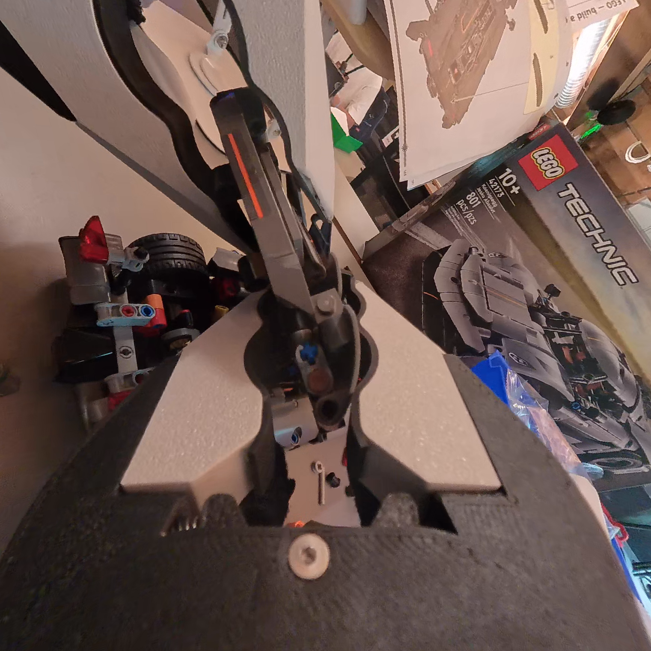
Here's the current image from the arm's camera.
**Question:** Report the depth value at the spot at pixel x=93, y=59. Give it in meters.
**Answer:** 0.083 m

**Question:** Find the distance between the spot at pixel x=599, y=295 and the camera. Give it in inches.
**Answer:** 14.6 in

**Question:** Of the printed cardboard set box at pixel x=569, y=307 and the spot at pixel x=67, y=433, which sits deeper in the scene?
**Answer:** The printed cardboard set box at pixel x=569, y=307

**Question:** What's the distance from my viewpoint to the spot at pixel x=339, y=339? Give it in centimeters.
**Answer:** 8.4 cm

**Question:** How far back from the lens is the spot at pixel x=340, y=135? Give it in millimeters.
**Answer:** 1991 mm

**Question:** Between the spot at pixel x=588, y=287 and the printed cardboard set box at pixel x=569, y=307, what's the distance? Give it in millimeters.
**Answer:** 27 mm

